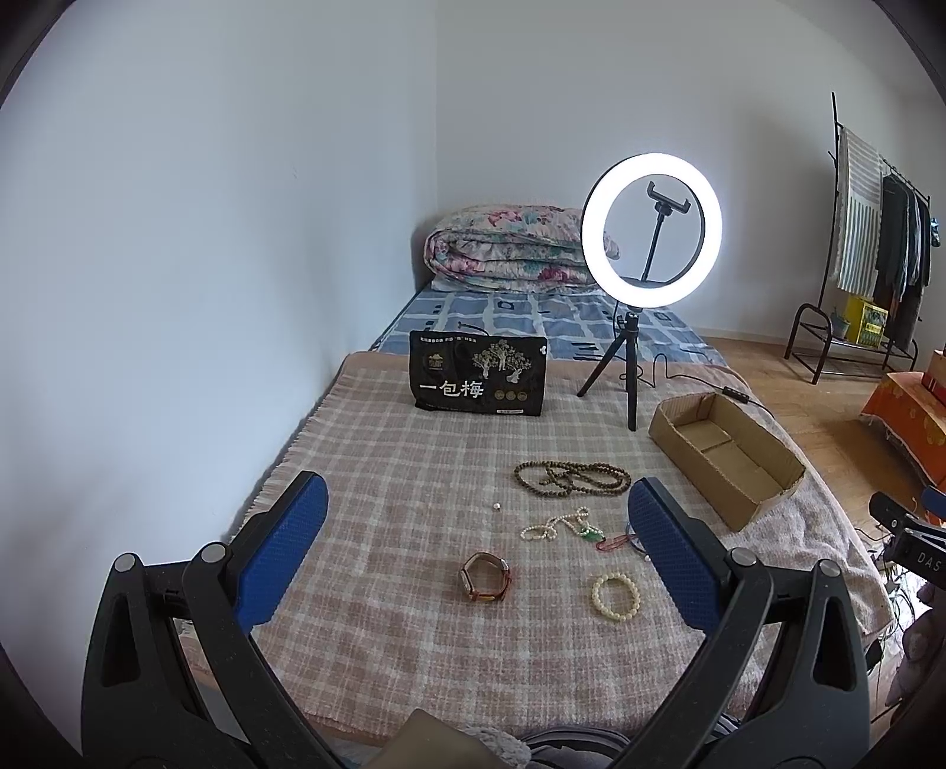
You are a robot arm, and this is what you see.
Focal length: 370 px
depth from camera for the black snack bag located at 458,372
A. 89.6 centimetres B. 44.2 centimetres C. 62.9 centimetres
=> C.
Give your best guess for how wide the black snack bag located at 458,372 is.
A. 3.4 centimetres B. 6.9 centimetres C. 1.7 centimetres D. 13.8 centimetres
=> D.
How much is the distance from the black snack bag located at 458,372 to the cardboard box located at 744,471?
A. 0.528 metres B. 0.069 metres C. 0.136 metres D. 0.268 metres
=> A.
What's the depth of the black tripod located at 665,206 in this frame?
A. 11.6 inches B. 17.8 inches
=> B.
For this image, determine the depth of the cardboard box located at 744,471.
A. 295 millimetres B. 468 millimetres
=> B.
